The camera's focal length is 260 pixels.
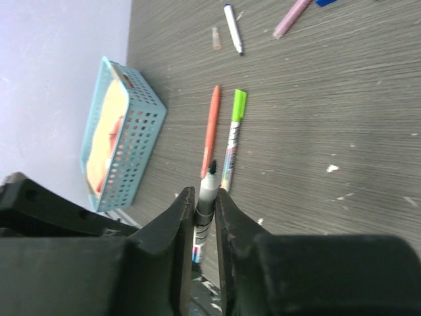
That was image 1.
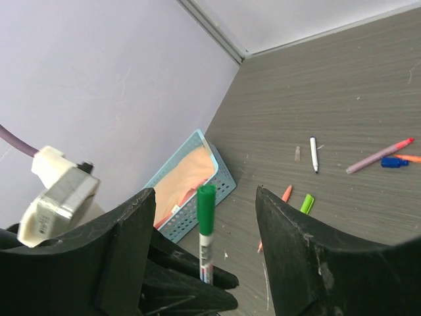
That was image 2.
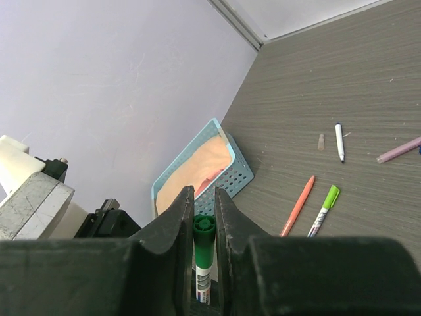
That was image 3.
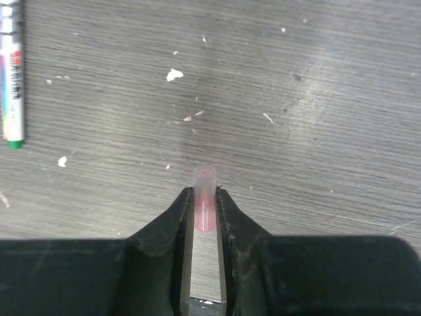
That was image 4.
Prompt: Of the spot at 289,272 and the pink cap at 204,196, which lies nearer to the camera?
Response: spot at 289,272

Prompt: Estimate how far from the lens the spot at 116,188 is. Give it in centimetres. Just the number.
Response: 20

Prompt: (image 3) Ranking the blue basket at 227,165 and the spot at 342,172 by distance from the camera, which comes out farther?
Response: blue basket at 227,165

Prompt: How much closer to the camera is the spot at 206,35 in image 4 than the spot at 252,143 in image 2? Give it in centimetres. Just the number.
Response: 51

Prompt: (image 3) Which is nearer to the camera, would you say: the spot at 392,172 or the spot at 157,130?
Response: spot at 392,172

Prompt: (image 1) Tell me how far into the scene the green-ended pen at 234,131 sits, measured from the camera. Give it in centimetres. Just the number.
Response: 34

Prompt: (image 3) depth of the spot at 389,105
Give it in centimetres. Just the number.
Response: 43

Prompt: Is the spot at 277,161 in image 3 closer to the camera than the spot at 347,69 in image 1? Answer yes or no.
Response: no

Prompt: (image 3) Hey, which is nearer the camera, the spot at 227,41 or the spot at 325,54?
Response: spot at 325,54

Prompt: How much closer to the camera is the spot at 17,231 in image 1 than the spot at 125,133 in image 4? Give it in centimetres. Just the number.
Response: 3

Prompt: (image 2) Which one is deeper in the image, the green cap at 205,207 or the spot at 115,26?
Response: spot at 115,26

